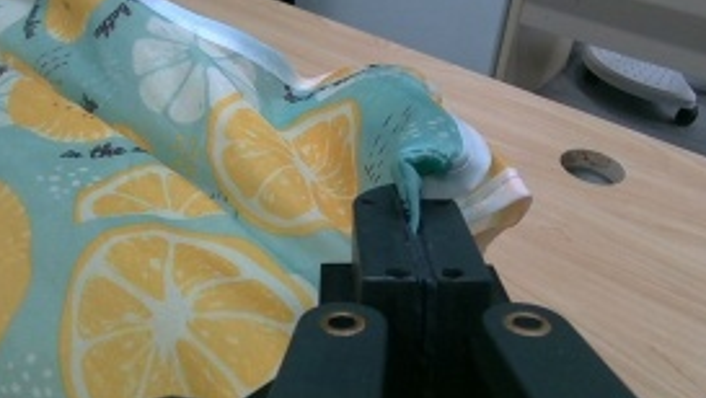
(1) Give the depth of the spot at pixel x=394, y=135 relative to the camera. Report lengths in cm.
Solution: 14.4 centimeters or so.
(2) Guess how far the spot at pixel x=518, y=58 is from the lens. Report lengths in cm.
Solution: That's 160.1 centimeters.
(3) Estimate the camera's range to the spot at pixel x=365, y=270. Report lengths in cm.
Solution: Around 8.3 centimeters.
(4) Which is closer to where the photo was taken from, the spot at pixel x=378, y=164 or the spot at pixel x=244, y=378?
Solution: The closer one is the spot at pixel x=244, y=378.
